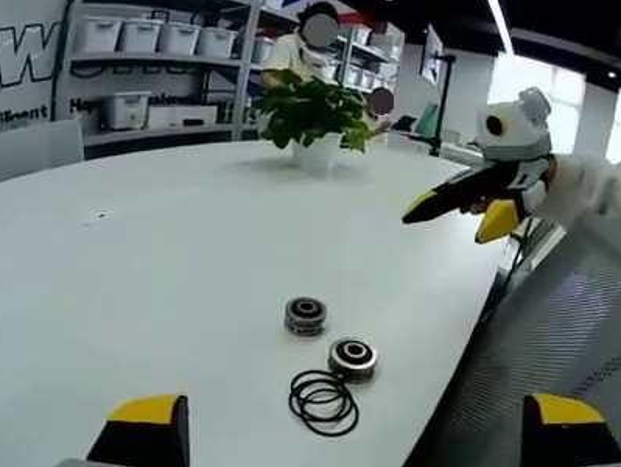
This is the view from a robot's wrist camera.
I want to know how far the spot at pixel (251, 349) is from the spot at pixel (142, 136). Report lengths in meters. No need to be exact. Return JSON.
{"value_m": 2.3}
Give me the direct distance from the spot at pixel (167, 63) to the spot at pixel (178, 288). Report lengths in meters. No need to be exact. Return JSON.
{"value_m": 2.4}
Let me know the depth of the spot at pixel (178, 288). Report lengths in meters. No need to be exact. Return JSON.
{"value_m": 0.4}
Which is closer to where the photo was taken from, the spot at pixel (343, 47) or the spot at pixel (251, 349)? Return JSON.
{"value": "spot at pixel (251, 349)"}
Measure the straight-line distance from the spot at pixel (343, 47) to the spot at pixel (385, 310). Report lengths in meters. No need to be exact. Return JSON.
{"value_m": 3.9}
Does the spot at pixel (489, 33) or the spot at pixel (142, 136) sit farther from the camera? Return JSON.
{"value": "spot at pixel (489, 33)"}
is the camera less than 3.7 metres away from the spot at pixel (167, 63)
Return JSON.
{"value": true}
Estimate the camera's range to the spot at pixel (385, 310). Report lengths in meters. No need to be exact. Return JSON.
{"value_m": 0.4}
